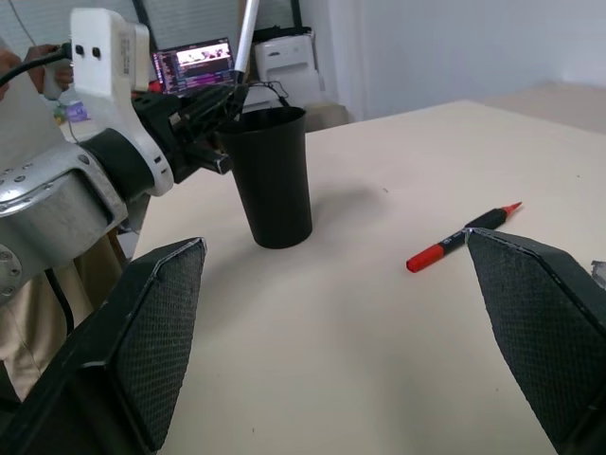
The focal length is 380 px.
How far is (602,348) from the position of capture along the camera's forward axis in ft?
0.19

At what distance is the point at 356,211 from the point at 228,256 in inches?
5.46

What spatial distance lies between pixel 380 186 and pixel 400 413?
287mm

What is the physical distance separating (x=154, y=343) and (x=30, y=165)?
7.82 inches

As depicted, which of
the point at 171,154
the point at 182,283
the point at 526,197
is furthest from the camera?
the point at 526,197

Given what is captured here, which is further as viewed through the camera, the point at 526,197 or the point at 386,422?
the point at 526,197

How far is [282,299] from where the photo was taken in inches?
11.20

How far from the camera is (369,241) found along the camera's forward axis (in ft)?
1.10

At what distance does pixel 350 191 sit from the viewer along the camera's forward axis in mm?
431

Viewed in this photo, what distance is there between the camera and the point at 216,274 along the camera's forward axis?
0.33 metres

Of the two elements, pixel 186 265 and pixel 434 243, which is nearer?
pixel 186 265

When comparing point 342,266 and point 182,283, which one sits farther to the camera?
point 342,266

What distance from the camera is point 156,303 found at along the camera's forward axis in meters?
0.07

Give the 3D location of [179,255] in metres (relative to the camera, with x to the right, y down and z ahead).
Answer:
(-0.026, 0.006, 0.082)

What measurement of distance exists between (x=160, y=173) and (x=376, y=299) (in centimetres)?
17.2

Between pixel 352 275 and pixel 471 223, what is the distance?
0.12 meters

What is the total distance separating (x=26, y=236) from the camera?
7.78 inches

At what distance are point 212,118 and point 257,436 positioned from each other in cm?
21.4

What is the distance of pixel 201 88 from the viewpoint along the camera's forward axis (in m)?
0.28

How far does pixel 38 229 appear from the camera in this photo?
7.77 inches

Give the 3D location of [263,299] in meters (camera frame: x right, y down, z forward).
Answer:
(-0.027, 0.055, 0.288)

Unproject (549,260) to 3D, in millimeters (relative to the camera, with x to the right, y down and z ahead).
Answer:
(49, 6, 72)

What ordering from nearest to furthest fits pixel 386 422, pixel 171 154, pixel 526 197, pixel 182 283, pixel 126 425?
pixel 126 425 → pixel 182 283 → pixel 386 422 → pixel 171 154 → pixel 526 197
